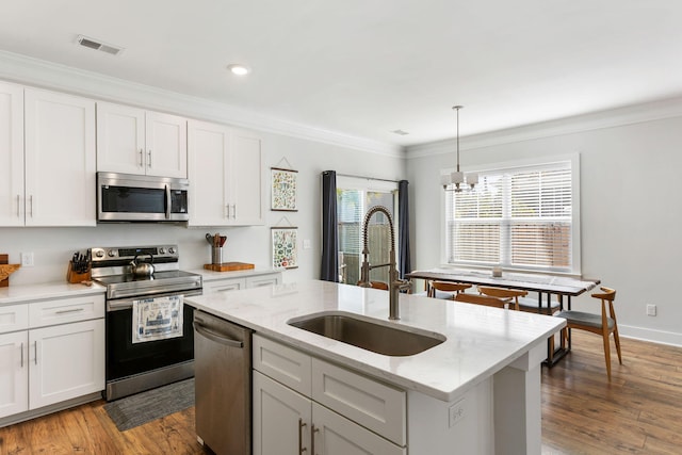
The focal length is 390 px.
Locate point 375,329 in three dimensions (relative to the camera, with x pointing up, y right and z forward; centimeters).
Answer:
(-49, 17, 186)

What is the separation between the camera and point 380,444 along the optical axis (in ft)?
4.10

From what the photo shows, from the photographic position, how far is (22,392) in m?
2.57

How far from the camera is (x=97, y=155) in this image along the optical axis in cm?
309

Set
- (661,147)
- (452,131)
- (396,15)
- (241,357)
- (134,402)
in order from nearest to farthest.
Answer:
(241,357)
(396,15)
(134,402)
(661,147)
(452,131)

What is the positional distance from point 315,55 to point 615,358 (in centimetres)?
395

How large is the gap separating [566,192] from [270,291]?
414cm

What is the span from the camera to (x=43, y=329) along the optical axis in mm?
2648

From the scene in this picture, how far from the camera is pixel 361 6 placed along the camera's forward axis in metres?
2.31

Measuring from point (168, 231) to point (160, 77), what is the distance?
1.43 metres

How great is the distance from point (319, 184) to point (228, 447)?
3651 mm

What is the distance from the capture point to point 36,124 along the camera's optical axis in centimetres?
281

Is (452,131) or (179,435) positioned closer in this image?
(179,435)

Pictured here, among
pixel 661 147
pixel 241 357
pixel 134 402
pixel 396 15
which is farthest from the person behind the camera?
pixel 661 147

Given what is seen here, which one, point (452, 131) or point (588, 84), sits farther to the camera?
point (452, 131)

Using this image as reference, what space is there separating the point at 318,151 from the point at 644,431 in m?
4.26

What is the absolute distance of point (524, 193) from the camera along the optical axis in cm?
523

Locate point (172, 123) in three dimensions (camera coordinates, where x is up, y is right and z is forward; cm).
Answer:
(94, -153, 348)

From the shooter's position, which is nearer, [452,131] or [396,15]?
[396,15]

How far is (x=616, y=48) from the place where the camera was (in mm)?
2877

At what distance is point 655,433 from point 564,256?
9.01ft

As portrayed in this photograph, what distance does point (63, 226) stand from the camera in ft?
9.77

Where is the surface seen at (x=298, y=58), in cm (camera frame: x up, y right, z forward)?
(133, -33, 303)
